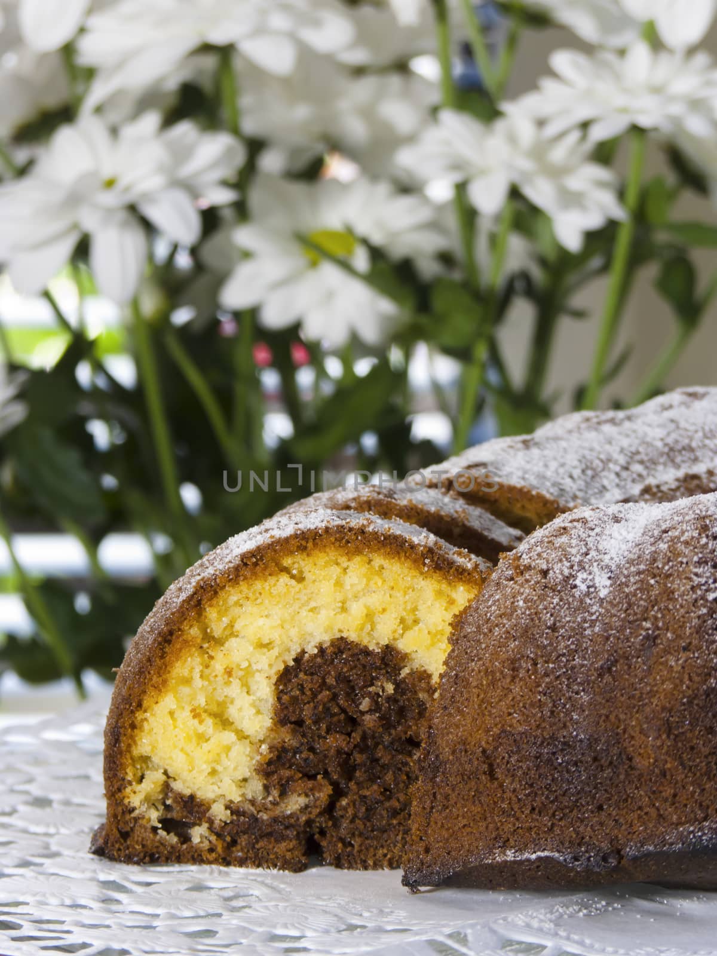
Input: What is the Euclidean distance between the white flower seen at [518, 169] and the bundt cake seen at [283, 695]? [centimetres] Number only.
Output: 17.3
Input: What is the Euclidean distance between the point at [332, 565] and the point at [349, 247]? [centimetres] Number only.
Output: 17.3
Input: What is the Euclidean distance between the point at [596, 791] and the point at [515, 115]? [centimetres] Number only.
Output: 21.7
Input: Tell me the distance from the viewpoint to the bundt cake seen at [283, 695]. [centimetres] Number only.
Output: 39.0
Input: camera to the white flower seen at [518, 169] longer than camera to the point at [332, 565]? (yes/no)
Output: Yes.
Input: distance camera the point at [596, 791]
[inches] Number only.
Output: 13.6
